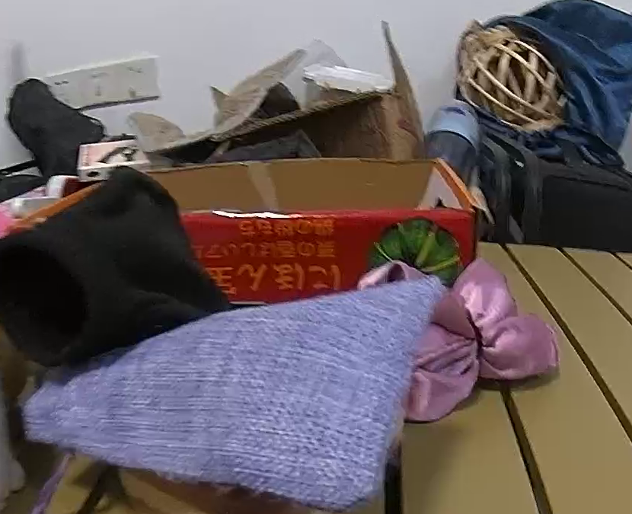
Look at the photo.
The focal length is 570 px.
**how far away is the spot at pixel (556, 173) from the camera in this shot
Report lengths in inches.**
29in.

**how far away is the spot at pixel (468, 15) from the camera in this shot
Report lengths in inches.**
41in.

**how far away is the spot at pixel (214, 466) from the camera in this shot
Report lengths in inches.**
6in.

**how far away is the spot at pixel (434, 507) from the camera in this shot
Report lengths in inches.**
8in.

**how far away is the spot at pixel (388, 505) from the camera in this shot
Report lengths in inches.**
8in.

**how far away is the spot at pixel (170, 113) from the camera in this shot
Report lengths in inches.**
45in.

